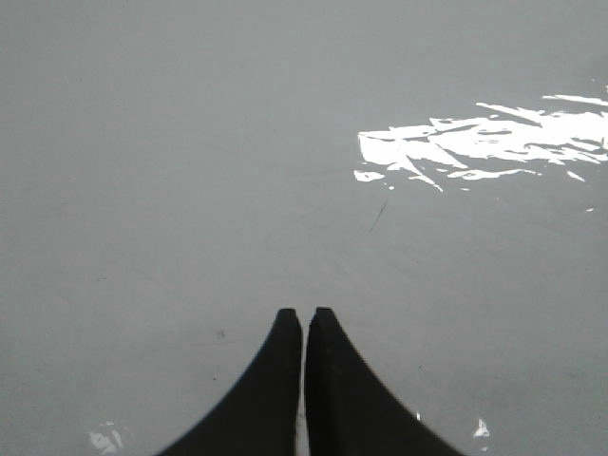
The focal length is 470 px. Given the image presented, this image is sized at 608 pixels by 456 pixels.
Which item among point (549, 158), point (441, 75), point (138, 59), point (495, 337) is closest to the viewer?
point (495, 337)

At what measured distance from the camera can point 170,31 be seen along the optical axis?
0.847 feet

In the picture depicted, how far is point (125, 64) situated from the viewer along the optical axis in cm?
25.4

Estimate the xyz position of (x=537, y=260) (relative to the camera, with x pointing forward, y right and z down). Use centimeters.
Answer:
(19.7, 9.7, 2.2)

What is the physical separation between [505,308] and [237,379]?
113 millimetres

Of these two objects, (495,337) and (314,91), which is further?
(314,91)

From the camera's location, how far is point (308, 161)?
0.224 meters

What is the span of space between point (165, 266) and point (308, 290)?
66 mm

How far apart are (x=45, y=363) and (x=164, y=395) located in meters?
0.056

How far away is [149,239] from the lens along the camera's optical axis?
8.57 inches

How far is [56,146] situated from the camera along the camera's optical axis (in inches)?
9.43

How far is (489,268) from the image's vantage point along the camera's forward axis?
19.8 centimetres

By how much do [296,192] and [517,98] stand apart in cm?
11.4

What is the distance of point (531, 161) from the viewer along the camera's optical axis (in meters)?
0.213

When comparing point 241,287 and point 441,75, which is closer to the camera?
point 241,287

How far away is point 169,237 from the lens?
217 millimetres

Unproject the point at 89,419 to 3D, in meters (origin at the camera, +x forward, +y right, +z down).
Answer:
(0.193, -0.088, 0.086)

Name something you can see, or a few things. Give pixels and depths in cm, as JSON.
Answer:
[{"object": "short thin dark stroke", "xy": [379, 216], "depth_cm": 21.1}]
